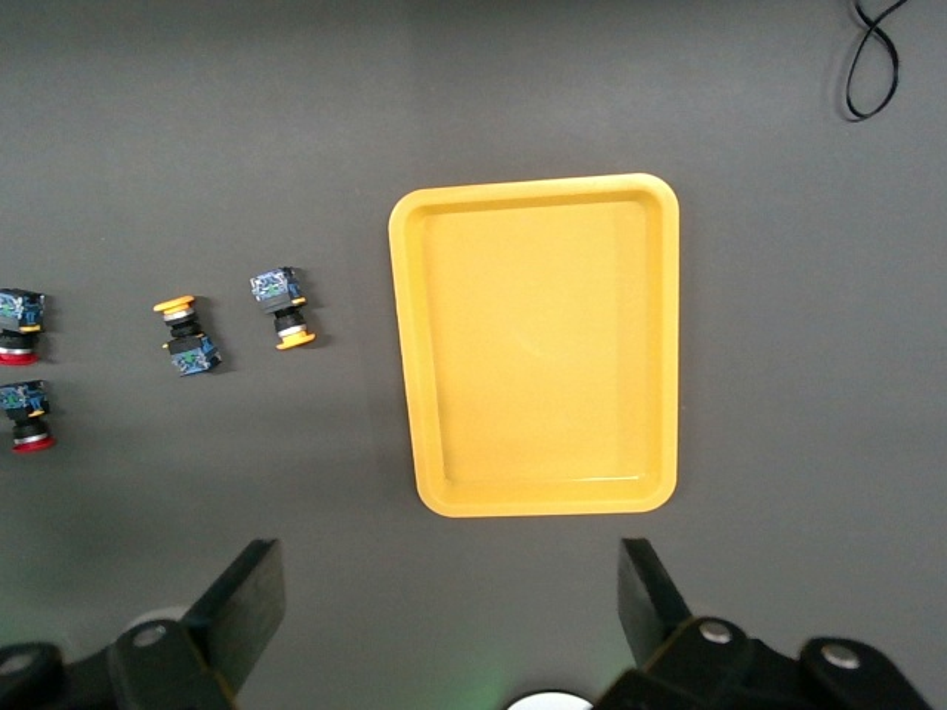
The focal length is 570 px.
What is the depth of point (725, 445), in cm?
58.7
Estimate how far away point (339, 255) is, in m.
0.576
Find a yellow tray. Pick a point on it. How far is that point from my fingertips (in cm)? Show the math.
Where the fingertips would meet: at (440, 565), depth ≈ 16.4 cm
Yellow tray: at (537, 287), depth ≈ 56.3 cm
Ahead = object depth − fingertip depth = 56.3 − 16.4 = 39.9 cm
Right of the fingertips ≈ 7.0 cm
Down from the fingertips ≈ -12.8 cm
Distance = √(ahead² + right² + down²) = √(39.9² + 7.0² + (-12.8)²) = 42.5 cm
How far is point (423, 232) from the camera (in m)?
0.558
